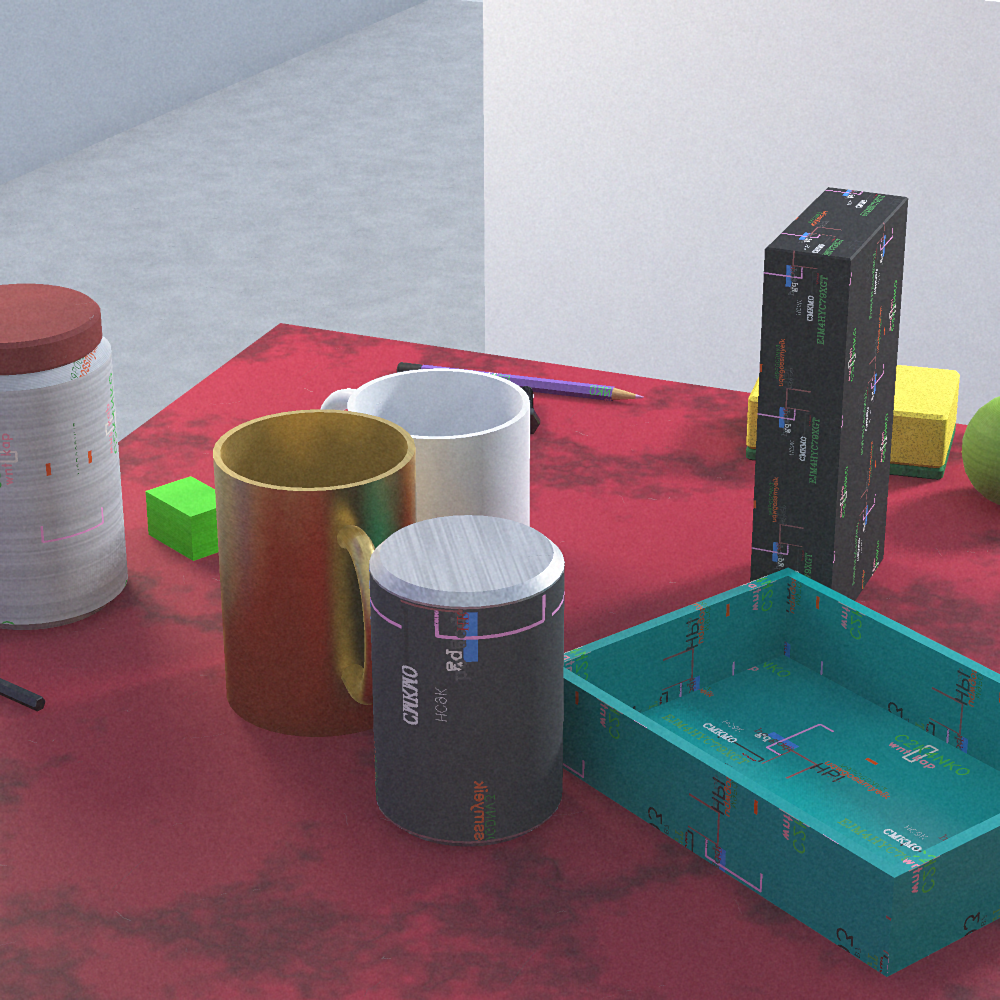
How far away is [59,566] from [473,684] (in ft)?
0.862

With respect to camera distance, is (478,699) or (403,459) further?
(403,459)

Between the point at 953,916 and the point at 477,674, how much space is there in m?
0.193

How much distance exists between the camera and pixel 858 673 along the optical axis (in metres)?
1.059

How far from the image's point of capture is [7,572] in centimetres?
110.5

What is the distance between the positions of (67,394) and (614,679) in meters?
0.268

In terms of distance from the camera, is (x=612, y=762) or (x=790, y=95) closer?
(x=612, y=762)

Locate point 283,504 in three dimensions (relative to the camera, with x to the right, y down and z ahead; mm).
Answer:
(-86, 2, 994)

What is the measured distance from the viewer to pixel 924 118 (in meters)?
1.631

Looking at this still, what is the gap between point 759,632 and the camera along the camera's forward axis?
1079mm

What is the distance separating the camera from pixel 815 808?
38.61 inches

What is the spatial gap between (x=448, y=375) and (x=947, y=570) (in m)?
0.254

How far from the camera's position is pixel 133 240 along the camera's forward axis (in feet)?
14.721

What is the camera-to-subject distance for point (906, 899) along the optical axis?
876 mm

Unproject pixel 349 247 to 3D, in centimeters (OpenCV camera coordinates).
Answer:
(-26.8, -45.0, 444.9)

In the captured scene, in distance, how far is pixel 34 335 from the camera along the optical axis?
107.3cm

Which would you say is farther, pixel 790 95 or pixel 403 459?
pixel 790 95

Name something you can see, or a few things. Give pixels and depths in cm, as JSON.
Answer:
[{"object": "can", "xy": [467, 678], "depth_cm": 92.6}, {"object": "mug", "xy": [306, 562], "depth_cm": 100.4}]
